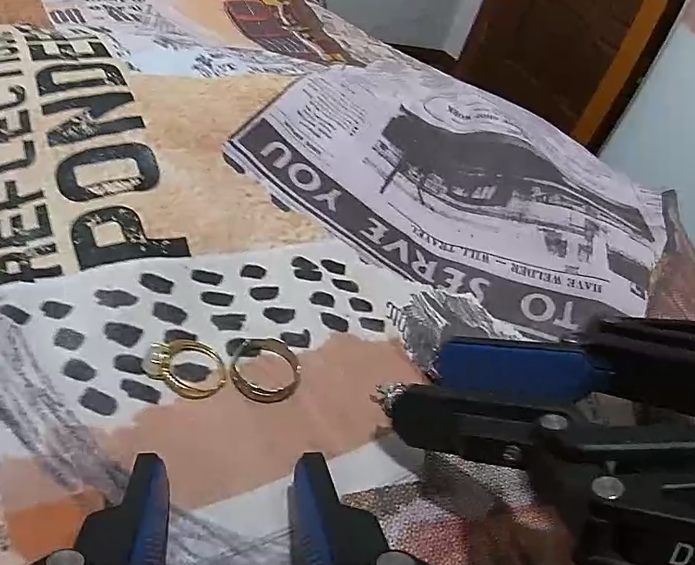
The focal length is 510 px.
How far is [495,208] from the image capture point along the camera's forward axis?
25.9 centimetres

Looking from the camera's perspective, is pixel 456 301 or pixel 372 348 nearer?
pixel 372 348

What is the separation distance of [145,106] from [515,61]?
6.694 ft

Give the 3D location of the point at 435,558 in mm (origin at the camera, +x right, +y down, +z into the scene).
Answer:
(30, 79, 131)

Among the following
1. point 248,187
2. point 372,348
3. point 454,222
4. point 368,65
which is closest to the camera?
point 372,348

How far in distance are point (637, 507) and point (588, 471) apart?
0.058ft

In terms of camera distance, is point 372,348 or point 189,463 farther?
point 372,348

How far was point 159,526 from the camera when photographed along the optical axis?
0.09 m

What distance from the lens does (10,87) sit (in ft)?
0.59

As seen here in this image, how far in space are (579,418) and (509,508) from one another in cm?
6.4

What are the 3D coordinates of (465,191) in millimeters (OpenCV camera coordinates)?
(67, -51, 274)

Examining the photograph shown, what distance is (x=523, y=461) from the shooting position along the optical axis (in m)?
0.11

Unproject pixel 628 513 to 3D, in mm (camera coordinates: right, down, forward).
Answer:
(56, 40, 78)

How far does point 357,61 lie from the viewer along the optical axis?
0.46m

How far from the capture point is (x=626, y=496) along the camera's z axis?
0.268 ft

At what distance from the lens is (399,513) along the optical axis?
138 mm

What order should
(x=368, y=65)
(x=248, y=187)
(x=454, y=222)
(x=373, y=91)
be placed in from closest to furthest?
(x=248, y=187)
(x=454, y=222)
(x=373, y=91)
(x=368, y=65)

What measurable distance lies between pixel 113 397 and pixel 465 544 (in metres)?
0.12

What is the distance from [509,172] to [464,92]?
100mm

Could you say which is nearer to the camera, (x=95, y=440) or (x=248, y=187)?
(x=95, y=440)

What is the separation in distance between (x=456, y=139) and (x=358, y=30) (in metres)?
0.35

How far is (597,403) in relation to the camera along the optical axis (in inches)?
7.36

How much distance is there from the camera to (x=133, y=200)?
0.18 metres
